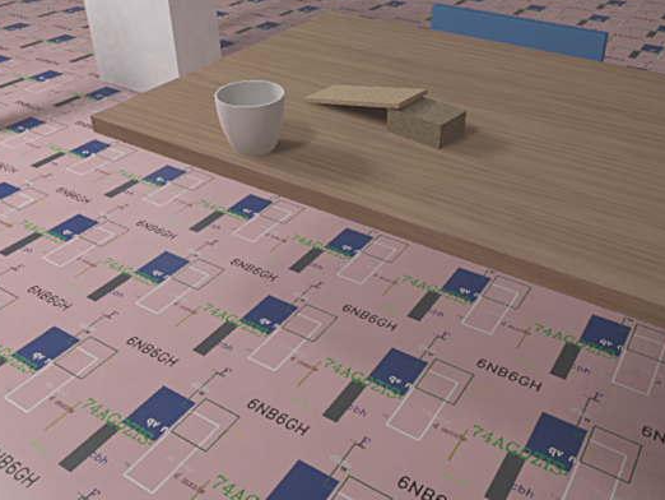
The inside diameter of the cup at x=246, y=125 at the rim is 8.6 centimeters.
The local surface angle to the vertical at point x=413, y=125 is 0 degrees.
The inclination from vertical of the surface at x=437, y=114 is 90 degrees.
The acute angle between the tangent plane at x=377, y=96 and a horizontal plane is 13 degrees.
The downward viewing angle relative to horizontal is 35 degrees.
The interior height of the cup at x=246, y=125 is 7.6 centimeters.
